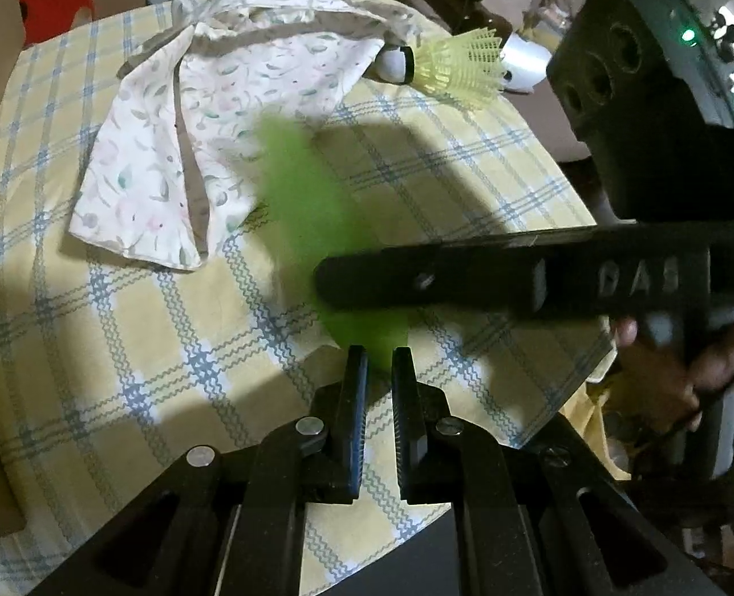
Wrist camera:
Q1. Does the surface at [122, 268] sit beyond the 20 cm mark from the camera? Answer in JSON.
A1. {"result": false}

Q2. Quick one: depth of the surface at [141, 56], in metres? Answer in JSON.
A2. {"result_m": 0.150}

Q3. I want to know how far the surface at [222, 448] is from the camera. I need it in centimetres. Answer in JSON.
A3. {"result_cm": 10.6}

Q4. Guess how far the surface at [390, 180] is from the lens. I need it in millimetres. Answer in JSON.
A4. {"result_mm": 169}

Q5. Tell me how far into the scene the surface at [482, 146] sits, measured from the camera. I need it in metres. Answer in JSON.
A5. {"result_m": 0.203}

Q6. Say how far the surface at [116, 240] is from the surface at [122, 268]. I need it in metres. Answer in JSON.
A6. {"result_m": 0.023}

